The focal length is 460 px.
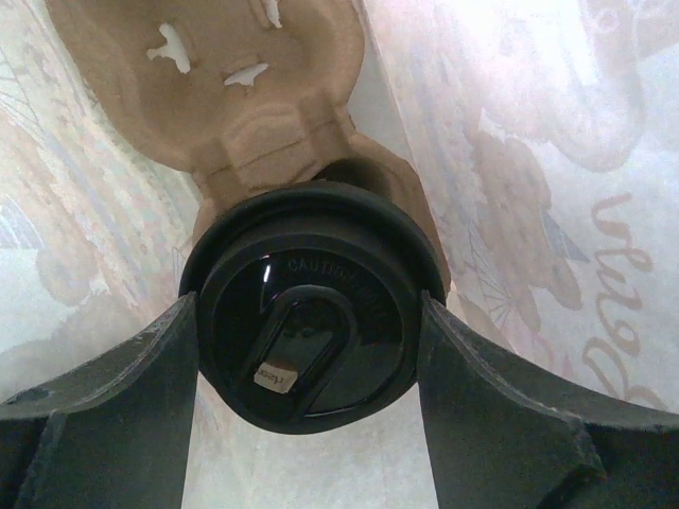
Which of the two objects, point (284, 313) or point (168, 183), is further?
point (168, 183)

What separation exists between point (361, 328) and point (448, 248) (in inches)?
4.98

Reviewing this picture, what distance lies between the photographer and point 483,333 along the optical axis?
0.27m

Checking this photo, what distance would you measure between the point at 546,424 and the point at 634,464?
0.043 ft

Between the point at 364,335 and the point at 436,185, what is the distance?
120mm

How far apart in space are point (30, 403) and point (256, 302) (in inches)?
2.88

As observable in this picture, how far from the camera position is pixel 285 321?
14.0 centimetres

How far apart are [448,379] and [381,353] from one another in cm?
3.9

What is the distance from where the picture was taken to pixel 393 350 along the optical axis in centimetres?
14.4

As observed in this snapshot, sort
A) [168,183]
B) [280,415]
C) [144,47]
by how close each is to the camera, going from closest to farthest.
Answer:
[280,415]
[144,47]
[168,183]

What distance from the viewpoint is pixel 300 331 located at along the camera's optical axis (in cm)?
14.2

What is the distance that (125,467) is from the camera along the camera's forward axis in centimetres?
7.6

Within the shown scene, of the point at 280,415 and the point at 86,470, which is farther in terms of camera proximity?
the point at 280,415

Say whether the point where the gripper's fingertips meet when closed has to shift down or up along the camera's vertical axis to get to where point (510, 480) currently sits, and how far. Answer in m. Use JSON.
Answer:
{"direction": "down", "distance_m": 0.020}

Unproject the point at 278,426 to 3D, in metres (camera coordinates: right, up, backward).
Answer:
(-0.021, -0.059, -0.155)

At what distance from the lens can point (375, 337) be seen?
5.57 inches

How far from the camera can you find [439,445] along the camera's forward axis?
0.378 feet

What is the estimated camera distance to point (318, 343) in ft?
0.47

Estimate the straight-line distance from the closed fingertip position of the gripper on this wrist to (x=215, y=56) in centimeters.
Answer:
12.0

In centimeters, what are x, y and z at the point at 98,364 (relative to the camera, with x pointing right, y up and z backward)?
(-4.8, -2.2, -8.8)

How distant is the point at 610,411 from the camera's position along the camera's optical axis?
0.215 ft

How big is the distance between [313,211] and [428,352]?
51mm

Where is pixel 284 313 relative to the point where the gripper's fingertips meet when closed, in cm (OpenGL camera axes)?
(-0.7, -0.1, 1.2)

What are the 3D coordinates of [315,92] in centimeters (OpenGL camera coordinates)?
(-1.1, 7.0, -19.7)

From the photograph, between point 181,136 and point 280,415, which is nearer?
point 280,415

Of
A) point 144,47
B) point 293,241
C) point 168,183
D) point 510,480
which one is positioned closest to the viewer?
point 510,480

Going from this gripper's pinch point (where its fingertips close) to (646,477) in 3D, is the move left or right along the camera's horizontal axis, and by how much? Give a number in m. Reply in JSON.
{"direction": "right", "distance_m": 0.042}
